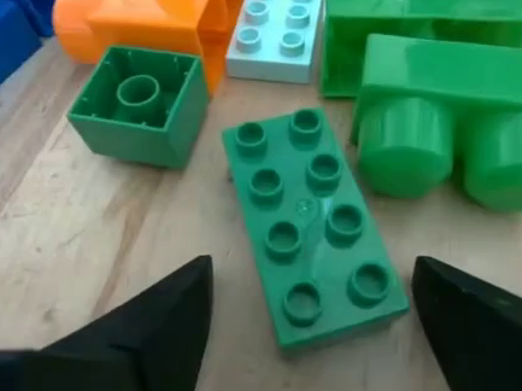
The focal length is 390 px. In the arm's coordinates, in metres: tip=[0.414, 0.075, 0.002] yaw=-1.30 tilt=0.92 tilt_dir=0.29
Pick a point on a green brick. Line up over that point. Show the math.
Green brick: pixel (314, 226)
Where the gripper would land: (314, 272)
Error right in the picture ≈ 0.000 m
Error up in the picture ≈ 0.007 m
Picture right, in the arm's axes = (cos(yaw), sin(yaw)) = (cos(-1.30), sin(-1.30)) = (0.267, -0.964)
Picture up, in the arm's axes = (-sin(yaw), cos(yaw)) = (0.964, 0.267)
Move = error right × picture right + error up × picture up = 0.000 × (0.267, -0.964) + 0.007 × (0.964, 0.267) = (0.007, 0.002) m
Goal = tip + move = (0.414, 0.075) + (0.007, 0.002) = (0.421, 0.077) m
Length of the move = √(0.007² + 0.002²) = 0.007 m
Already lined up (within 0.02 m)? 0.007 < 0.02, so yes
